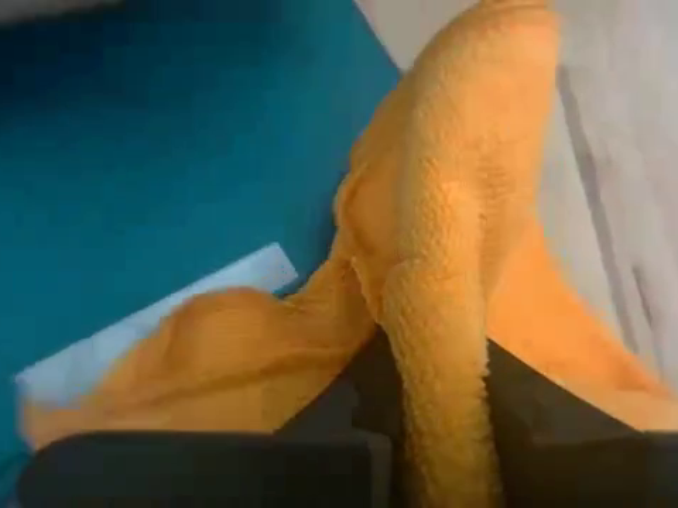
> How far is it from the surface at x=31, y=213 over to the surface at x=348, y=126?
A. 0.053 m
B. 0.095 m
B
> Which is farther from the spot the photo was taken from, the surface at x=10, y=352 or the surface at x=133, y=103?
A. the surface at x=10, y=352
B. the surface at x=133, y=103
B
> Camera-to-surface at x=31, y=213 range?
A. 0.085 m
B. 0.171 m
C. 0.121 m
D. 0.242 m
C
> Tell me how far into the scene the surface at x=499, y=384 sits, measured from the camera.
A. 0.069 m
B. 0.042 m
A
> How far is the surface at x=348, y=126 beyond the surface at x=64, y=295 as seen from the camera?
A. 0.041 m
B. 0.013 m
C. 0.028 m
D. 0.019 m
A
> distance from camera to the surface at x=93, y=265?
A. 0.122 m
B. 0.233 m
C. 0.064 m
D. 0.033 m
A
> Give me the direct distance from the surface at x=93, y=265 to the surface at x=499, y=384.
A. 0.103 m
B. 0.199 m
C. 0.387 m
A
